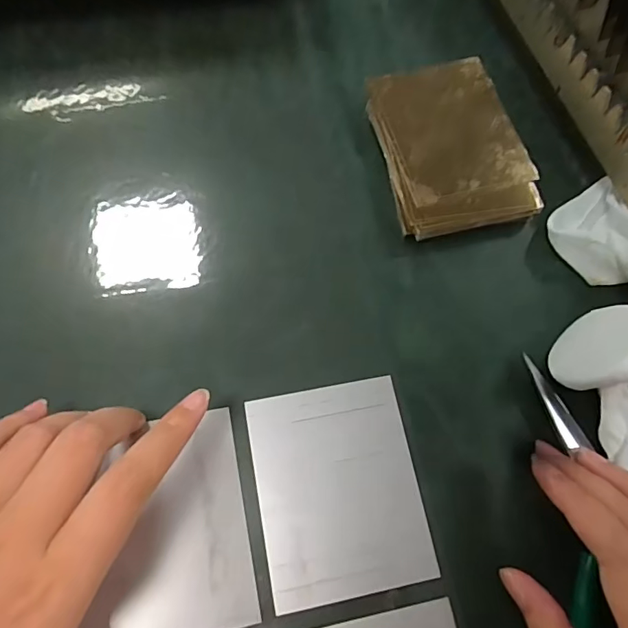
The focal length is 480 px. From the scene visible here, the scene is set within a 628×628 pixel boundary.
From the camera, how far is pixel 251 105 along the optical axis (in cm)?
32.1

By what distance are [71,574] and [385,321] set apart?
0.18 m

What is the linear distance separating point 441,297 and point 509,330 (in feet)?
0.14

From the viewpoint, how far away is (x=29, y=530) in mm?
165

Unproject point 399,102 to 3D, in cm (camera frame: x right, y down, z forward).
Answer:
(5.5, -13.7, 31.1)

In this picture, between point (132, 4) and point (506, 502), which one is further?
point (132, 4)

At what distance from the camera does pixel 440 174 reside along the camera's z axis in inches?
11.53

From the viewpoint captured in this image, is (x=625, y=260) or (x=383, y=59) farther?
(x=383, y=59)

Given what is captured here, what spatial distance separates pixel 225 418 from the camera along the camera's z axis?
0.822 feet

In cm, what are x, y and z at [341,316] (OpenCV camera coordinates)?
(1.6, 0.1, 27.1)

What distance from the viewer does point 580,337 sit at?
25.8 centimetres

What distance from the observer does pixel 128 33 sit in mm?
334

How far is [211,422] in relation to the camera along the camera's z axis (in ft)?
0.82

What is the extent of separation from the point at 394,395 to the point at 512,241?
122 mm

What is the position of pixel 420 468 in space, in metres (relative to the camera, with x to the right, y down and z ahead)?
(0.055, 0.080, 0.248)

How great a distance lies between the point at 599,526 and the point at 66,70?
0.40 meters

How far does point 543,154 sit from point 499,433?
0.19 m

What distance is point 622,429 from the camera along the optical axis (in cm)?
23.9

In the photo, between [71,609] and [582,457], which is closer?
[71,609]

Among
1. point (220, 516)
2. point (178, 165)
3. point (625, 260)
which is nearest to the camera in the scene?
point (220, 516)

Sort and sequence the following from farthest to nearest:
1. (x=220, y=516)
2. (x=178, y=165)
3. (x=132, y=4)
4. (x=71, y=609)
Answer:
(x=132, y=4), (x=178, y=165), (x=220, y=516), (x=71, y=609)

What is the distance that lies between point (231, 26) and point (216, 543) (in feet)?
1.08

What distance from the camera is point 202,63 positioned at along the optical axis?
33.1 centimetres
